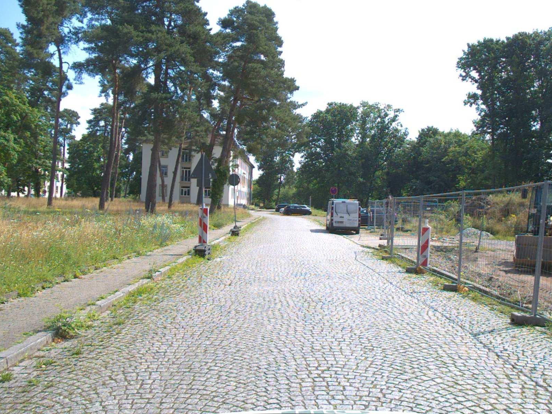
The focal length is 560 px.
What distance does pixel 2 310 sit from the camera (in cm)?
755

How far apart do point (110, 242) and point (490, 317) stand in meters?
9.66

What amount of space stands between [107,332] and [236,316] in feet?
5.60

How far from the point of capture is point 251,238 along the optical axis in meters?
25.8

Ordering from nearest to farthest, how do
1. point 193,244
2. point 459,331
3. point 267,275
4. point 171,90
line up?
point 459,331 < point 267,275 < point 193,244 < point 171,90

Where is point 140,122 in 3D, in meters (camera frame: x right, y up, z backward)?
(-9.43, 5.57, -39.09)

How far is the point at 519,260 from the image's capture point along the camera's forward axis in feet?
51.2

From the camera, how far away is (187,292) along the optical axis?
9981 mm

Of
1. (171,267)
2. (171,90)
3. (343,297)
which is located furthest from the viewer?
(171,90)

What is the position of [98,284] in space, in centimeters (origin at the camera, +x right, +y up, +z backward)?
(-315, -132, -1001)

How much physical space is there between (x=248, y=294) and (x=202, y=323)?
7.81ft

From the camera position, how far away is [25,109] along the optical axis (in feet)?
243

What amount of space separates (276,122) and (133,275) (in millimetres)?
36020

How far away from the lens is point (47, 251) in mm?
10930

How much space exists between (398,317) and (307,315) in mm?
1269

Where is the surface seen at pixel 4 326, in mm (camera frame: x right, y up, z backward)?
(-3182, -1331, -6657)

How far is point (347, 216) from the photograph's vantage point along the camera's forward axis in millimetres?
33468

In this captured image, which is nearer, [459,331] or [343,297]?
[459,331]

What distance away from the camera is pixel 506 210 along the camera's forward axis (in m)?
34.0

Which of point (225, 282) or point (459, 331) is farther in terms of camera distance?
point (225, 282)

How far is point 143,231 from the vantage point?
716 inches

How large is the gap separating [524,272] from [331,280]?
6538mm

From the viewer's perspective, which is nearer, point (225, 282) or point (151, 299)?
point (151, 299)
